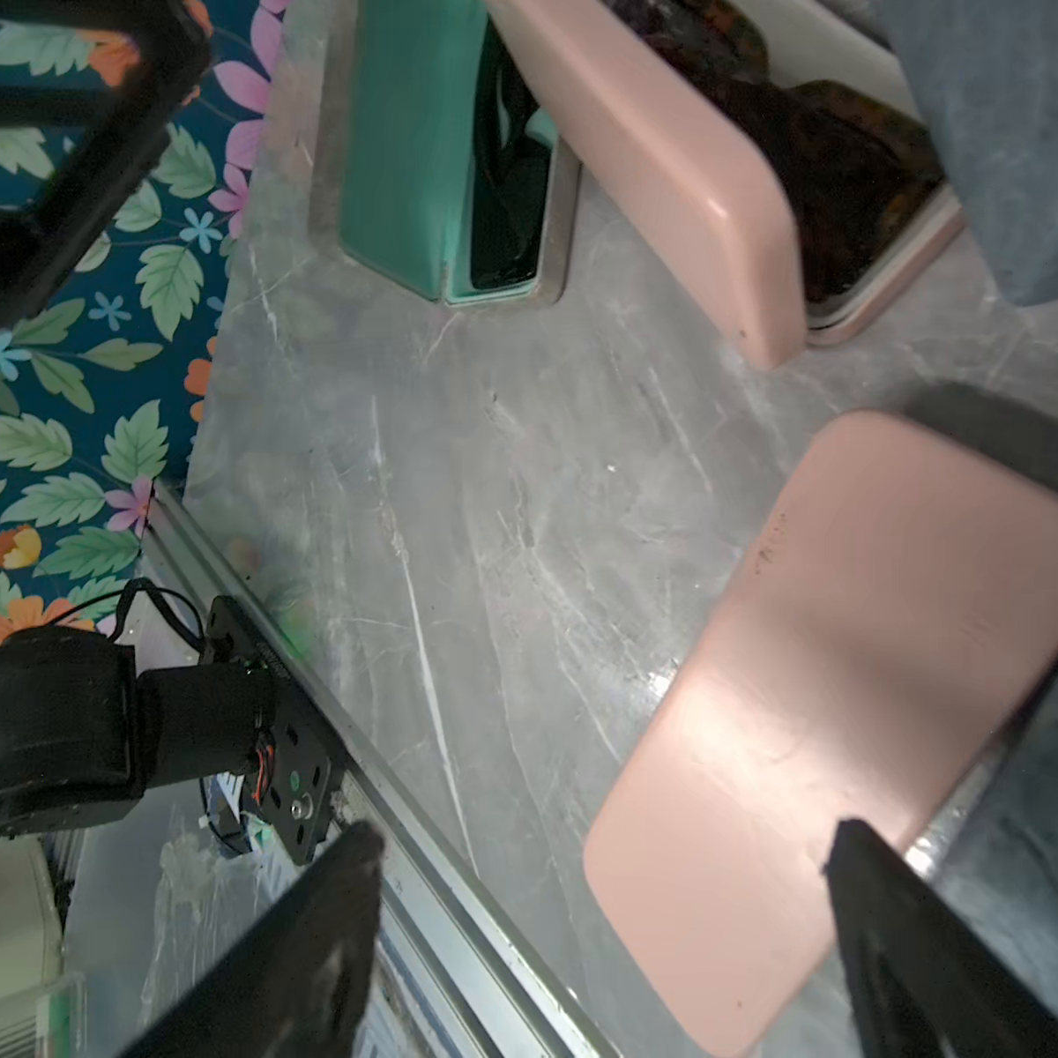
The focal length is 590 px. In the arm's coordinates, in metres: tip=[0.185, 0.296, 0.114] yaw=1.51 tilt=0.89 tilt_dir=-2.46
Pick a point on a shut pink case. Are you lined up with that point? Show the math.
Shut pink case: at (842, 713)
Going straight down, the gripper lands at: (768, 767)
Offset right in the image ≈ 0.018 m
Offset up in the image ≈ 0.014 m
Image right, in the arm's axes = (cos(yaw), sin(yaw)) = (cos(1.51), sin(1.51)) = (0.061, 0.998)
Image up, in the arm's axes = (-sin(yaw), cos(yaw)) = (-0.998, 0.061)
Move = offset right × image right + offset up × image up = 0.018 × (0.061, 0.998) + 0.014 × (-0.998, 0.061) = (-0.013, 0.019) m
Goal = tip + move = (0.185, 0.296) + (-0.013, 0.019) = (0.172, 0.315) m
Length of the move = √((-0.013)² + 0.019²) = 0.023 m
Lined up (within 0.02 m)? 0.023 ≥ 0.02, so no
